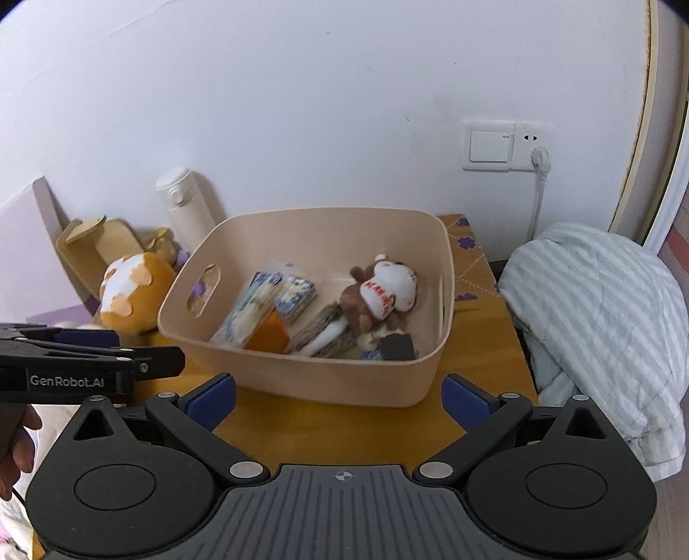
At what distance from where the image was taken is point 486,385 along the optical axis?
0.833ft

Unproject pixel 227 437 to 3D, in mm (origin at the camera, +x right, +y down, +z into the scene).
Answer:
(-137, 167, 253)

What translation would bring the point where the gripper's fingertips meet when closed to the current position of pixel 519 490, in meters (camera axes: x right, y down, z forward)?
(0.038, 0.009, -0.090)

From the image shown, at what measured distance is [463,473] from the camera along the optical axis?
0.047m

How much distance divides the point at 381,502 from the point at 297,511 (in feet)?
0.059

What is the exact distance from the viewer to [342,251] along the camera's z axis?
324 mm

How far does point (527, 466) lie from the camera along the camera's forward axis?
4.4 cm

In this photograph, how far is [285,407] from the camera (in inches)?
10.66

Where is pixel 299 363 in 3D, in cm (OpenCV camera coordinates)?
(-3.7, 5.5, 19.8)

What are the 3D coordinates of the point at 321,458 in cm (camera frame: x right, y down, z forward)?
(-2.6, 16.8, 23.4)

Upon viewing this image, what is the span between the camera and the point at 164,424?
59mm

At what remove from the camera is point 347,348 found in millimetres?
292

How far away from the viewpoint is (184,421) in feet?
0.208

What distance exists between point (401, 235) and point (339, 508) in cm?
27.7

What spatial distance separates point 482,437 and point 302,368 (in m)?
0.164

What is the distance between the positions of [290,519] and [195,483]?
2.4 cm

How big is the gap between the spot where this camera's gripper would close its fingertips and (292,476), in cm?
8.1

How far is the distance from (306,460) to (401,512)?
9.23 inches

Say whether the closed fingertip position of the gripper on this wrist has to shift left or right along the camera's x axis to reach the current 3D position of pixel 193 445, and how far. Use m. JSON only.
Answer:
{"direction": "left", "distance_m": 0.041}

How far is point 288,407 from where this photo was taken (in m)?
0.271
